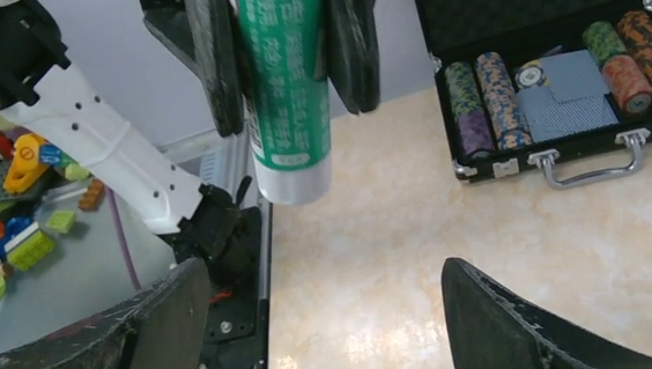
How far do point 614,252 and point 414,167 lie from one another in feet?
0.868

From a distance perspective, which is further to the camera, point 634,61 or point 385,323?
point 634,61

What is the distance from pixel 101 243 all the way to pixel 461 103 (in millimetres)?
596

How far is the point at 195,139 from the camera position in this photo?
35.15 inches

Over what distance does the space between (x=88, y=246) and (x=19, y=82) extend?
1.521 feet

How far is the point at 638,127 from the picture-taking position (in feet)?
1.782

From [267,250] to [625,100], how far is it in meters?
0.478

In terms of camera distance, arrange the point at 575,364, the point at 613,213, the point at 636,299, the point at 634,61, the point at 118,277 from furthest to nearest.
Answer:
the point at 118,277
the point at 634,61
the point at 613,213
the point at 636,299
the point at 575,364

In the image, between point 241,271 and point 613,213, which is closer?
point 613,213

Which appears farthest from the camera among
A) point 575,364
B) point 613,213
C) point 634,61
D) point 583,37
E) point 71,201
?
point 71,201

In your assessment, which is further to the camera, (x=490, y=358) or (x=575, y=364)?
(x=490, y=358)

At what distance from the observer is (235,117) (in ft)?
0.305

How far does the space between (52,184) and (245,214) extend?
18.45 inches

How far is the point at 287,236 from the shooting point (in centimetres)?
68.1

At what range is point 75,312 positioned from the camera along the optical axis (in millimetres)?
728

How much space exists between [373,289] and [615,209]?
0.920 feet

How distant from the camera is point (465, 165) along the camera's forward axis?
0.598 m

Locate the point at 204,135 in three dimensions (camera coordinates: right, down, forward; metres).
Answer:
(-0.214, -0.085, 0.891)

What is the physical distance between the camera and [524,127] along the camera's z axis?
1.969ft

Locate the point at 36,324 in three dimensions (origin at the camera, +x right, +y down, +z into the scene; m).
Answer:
(-0.430, 0.208, 0.743)

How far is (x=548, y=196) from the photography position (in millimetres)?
574

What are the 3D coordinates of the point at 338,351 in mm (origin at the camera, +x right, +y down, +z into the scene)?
(14, 184, 548)

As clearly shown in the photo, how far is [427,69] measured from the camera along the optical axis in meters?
0.802
